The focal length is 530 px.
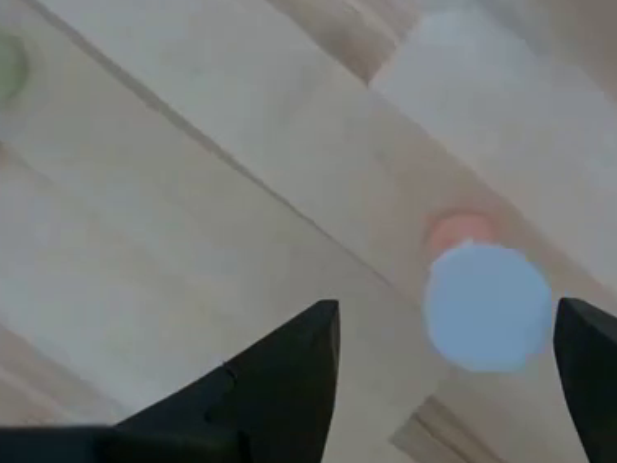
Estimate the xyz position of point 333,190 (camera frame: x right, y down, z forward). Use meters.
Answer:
(0.009, -0.013, 0.174)

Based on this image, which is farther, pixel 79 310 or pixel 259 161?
pixel 79 310

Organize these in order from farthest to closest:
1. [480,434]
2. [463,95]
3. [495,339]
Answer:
[480,434]
[463,95]
[495,339]

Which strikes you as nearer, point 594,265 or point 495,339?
point 495,339

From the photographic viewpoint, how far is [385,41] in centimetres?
16.2

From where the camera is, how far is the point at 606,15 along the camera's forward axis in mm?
147

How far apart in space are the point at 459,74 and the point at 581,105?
0.04 meters

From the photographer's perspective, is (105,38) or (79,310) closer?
(105,38)

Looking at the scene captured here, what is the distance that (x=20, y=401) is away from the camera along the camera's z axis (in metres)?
0.21

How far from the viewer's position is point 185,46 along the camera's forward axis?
17.4 cm

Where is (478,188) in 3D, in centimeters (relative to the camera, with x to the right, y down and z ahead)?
(5.5, -1.4, 16.5)

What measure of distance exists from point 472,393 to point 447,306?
0.08 meters

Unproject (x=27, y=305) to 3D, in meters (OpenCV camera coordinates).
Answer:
(-0.096, 0.026, 0.202)

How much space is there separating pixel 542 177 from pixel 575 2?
0.05 meters

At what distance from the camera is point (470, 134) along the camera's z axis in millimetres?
162

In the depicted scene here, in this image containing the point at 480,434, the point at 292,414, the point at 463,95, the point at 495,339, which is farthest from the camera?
the point at 480,434

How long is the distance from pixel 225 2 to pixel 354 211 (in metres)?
0.07

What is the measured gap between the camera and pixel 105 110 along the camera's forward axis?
183 mm

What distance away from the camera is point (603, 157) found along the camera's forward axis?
0.510 ft

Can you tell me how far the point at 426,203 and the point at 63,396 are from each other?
147 millimetres

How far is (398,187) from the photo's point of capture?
170mm

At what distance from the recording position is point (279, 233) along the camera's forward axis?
0.18 m

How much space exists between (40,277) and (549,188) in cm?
17.4
